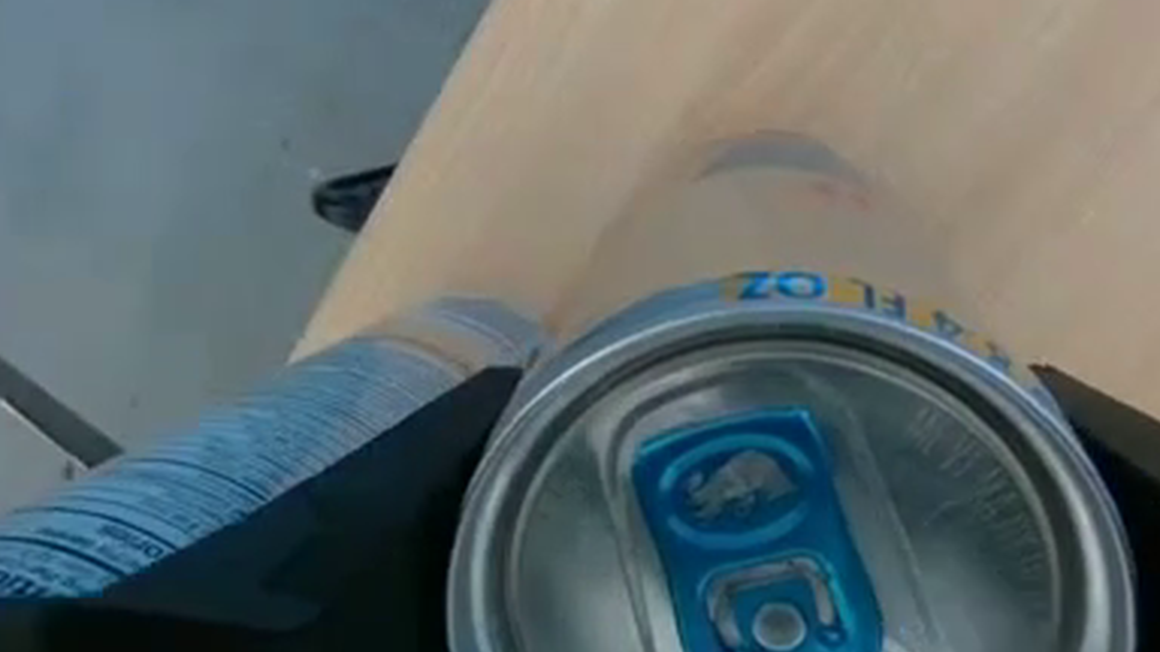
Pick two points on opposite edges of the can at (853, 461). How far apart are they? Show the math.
Physical size ≈ 4.7 cm
Edges: (484, 461), (1089, 461)
Size in pixels = 1089 − 484 = 605 px
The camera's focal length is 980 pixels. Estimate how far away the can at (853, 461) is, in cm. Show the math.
Depth = focal length × physical size / size in pixels = 980 × 4.7 / 605 = 7.6 cm
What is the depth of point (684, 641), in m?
0.078
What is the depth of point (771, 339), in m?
0.076
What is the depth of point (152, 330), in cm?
125.7
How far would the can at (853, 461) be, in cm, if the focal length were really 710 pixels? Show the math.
Depth = focal length × physical size / size in pixels = 710 × 4.7 / 605 = 5.5 cm
